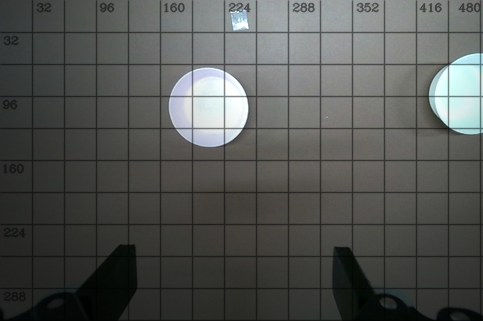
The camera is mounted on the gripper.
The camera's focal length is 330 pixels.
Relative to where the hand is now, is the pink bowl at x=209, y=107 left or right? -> left
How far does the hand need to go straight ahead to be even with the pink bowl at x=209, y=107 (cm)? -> 38.4 cm
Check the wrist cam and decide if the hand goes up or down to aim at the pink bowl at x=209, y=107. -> up
